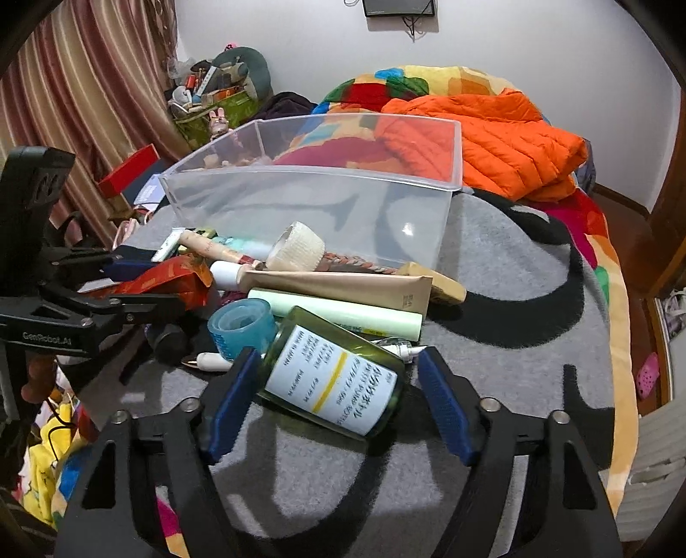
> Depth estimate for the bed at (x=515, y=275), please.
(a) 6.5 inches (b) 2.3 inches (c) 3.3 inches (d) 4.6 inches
(a)
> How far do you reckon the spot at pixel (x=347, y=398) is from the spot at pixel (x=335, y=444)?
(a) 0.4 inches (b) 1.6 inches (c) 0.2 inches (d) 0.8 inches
(b)
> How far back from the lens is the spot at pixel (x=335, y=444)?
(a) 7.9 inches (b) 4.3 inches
(b)
